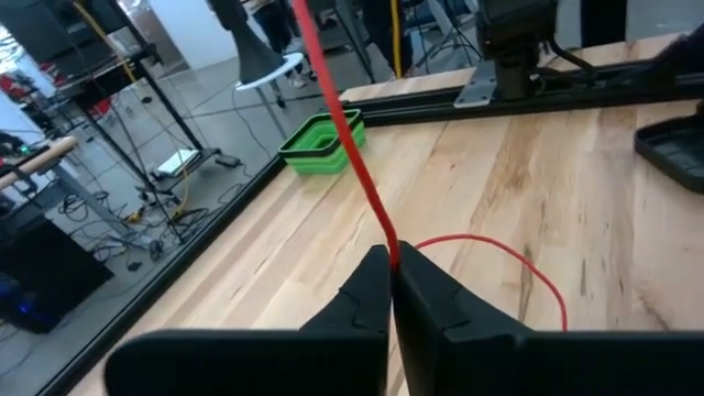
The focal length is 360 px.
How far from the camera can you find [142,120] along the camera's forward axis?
3345 millimetres

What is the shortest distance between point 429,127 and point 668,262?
13.78 inches

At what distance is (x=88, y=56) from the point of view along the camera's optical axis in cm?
217.1

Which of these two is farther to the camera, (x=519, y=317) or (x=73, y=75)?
(x=73, y=75)

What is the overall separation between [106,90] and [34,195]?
78.5cm

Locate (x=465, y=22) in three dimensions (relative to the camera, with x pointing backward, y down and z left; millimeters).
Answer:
(-1996, -1009, -625)

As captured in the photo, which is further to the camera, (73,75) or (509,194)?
(73,75)

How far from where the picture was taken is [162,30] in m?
4.736

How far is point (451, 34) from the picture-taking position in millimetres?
2063

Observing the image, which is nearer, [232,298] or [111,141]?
[232,298]

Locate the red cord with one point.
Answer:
(381, 213)

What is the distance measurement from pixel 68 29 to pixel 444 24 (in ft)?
7.196

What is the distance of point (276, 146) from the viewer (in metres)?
2.691

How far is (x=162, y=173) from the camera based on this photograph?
270.3 centimetres

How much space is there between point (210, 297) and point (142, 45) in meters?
2.501

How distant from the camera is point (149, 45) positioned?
2322mm

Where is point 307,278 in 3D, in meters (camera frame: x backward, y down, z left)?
(-0.394, 0.086, 0.053)

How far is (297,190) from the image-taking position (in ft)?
1.814
